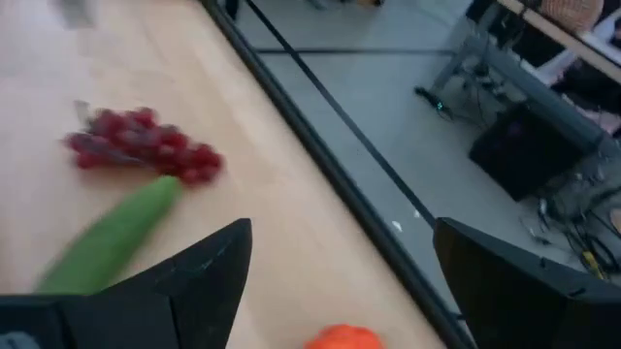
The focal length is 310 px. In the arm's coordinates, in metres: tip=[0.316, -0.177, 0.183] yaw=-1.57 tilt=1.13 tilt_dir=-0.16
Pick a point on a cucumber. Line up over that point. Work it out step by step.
Cucumber: pixel (108, 243)
Where the gripper would land: below the image
Offset right in the image ≈ -0.117 m
Offset up in the image ≈ 0.057 m
Image right, in the arm's axes = (cos(yaw), sin(yaw)) = (cos(-1.57), sin(-1.57)) = (0.001, -1.000)
Image up, in the arm's axes = (-sin(yaw), cos(yaw)) = (1.000, 0.001)
Move = offset right × image right + offset up × image up = -0.117 × (0.001, -1.000) + 0.057 × (1.000, 0.001) = (0.057, 0.117) m
Target = tip + move = (0.316, -0.177) + (0.057, 0.117) = (0.373, -0.060) m
Length of the move = √(0.057² + 0.117²) = 0.130 m
Lined up already (within 0.02 m)? 0.130 ≥ 0.02, so no
